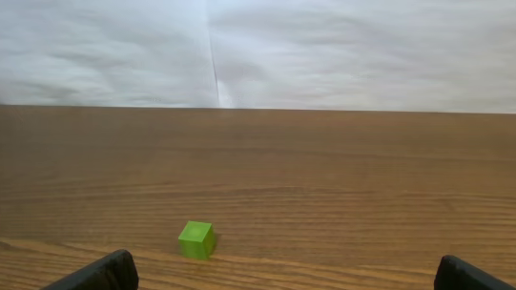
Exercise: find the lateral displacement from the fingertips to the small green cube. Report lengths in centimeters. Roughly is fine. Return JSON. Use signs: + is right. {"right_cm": -9}
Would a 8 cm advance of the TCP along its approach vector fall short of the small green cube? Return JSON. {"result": true}
